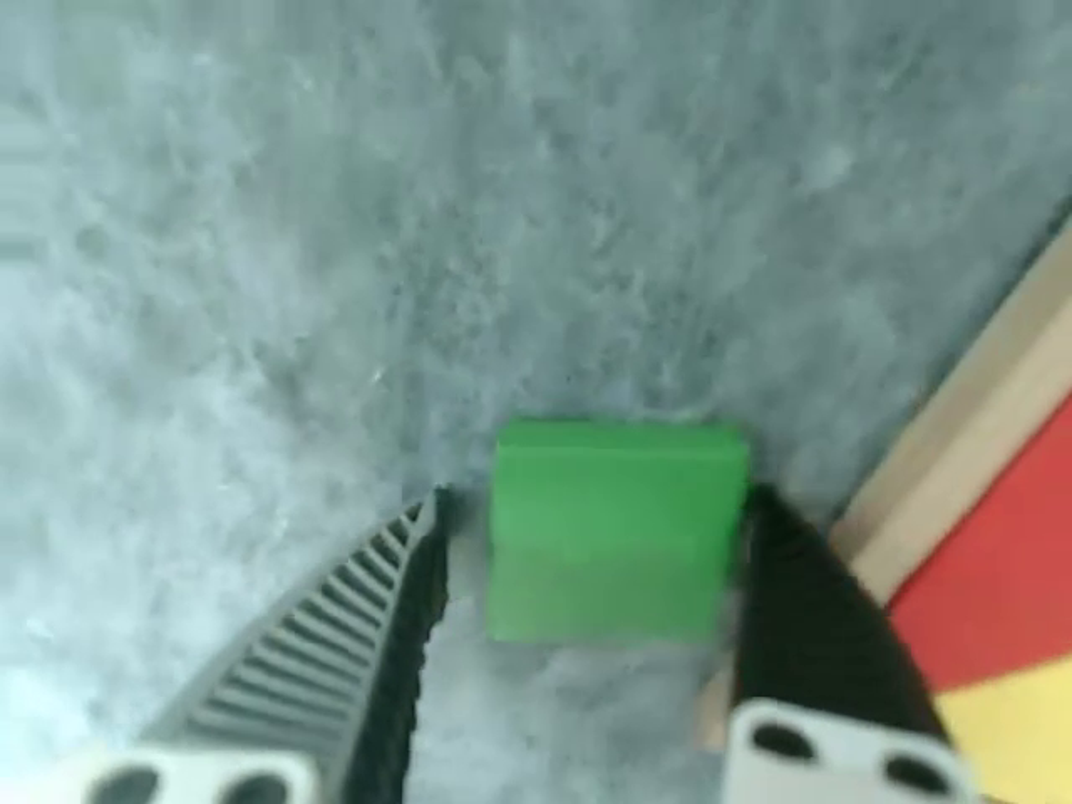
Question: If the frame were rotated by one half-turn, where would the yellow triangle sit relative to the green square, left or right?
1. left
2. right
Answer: 1

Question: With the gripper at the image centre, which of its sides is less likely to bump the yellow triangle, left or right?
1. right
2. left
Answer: 2

